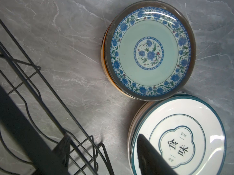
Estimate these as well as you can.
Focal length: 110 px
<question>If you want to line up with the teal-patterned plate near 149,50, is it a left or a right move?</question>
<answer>Easy: right.</answer>
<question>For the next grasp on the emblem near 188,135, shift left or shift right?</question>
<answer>Right for the emblem near 188,135.</answer>
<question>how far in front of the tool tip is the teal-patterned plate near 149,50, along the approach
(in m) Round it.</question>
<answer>About 0.13 m along the axis.</answer>
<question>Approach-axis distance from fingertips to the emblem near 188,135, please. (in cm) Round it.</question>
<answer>Something like 8 cm.</answer>
